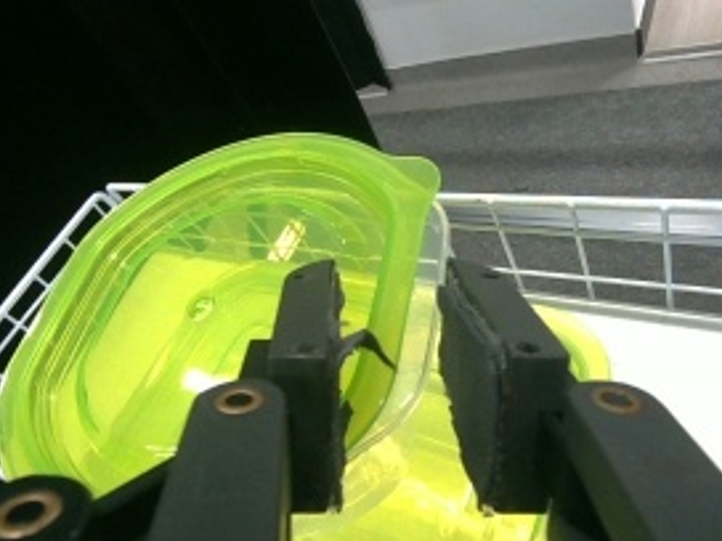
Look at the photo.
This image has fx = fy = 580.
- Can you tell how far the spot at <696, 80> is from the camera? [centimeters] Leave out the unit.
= 140.9
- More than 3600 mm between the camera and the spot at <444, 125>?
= No
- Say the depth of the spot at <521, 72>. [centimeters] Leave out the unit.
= 169.4
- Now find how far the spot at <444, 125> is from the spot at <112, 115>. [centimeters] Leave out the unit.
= 90.6
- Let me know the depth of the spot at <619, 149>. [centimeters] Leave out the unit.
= 137.4
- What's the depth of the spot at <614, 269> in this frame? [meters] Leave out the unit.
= 1.116
